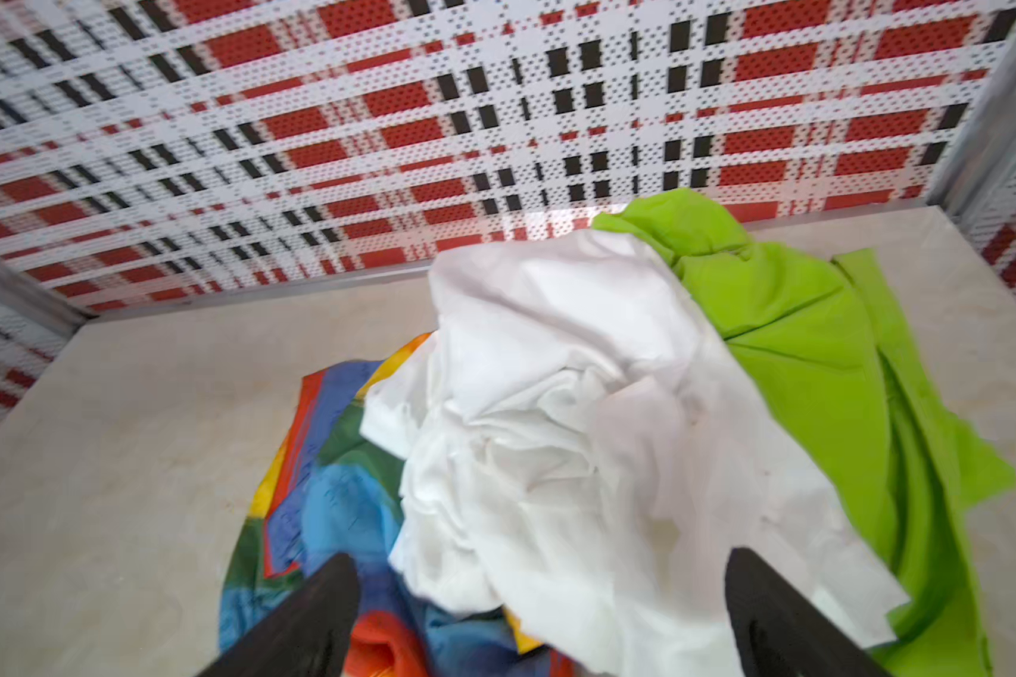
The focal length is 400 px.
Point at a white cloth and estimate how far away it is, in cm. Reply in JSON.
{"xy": [576, 420], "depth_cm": 22.4}
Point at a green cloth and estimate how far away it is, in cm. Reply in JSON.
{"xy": [807, 318], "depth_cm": 23.3}
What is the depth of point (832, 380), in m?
0.215
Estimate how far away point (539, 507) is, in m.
0.220
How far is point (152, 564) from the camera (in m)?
0.359
